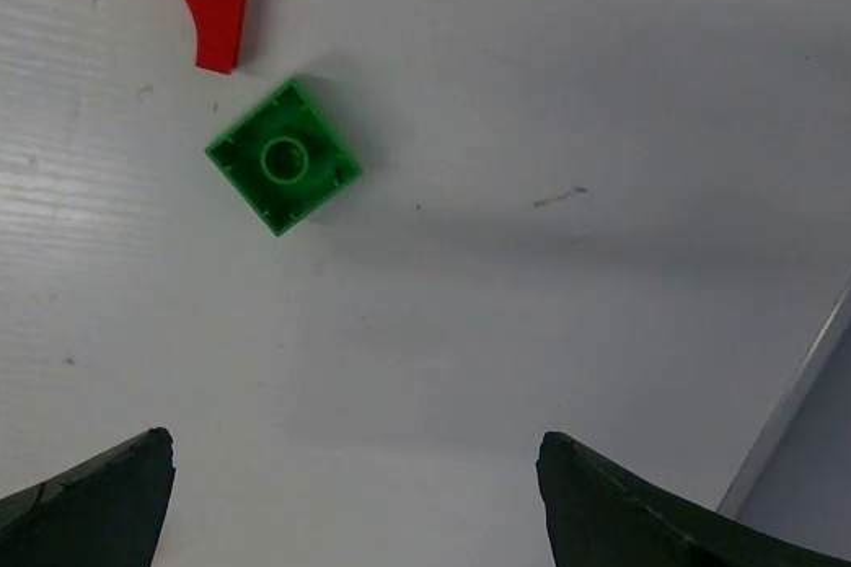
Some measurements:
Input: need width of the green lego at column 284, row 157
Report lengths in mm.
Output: 32 millimetres
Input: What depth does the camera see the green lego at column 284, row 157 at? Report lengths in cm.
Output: 18.1 centimetres
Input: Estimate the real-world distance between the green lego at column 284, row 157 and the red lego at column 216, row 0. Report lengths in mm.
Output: 42 millimetres
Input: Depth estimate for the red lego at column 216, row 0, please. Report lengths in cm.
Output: 16.3 centimetres
